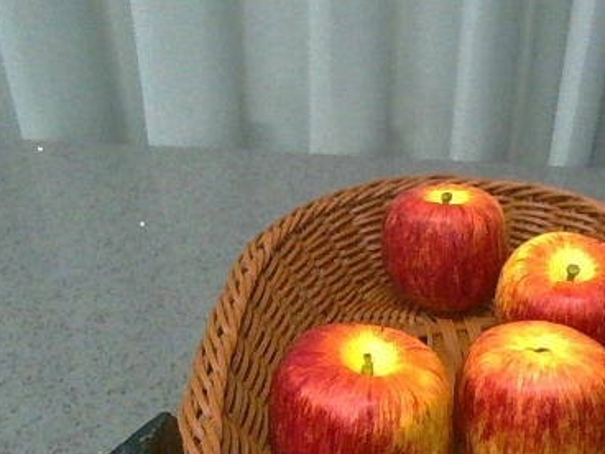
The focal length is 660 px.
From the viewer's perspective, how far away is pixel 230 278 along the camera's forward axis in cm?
31.8

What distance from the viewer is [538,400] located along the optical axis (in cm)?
22.1

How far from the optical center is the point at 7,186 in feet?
2.001

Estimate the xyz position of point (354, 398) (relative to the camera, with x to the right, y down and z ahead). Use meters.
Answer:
(0.017, 0.057, 0.215)

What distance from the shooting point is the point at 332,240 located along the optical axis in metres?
0.388

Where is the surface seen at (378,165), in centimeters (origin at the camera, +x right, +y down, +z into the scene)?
(7.5, -5.9, 64.2)

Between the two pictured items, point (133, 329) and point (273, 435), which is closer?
point (273, 435)

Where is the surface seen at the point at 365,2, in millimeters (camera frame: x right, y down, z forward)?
(59, -203, 613)

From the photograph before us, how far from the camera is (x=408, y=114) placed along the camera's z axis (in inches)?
26.57

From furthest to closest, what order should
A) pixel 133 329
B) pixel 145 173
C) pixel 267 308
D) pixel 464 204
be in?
pixel 145 173, pixel 133 329, pixel 464 204, pixel 267 308

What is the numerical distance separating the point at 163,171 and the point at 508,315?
1.337ft

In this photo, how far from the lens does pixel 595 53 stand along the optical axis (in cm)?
59.0

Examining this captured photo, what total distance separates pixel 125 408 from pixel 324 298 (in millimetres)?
119

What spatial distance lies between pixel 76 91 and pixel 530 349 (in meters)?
0.595

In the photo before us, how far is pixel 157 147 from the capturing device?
2.294 ft

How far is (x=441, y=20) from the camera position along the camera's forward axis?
2.041ft

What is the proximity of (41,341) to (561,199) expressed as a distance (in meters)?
0.316

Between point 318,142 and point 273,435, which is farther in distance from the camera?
point 318,142

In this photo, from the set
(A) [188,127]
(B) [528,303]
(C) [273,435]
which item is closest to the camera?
(C) [273,435]

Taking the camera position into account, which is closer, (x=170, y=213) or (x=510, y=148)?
(x=170, y=213)

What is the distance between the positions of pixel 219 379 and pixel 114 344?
15.6 centimetres

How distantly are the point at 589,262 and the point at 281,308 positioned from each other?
153 millimetres

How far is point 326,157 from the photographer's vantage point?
0.668m
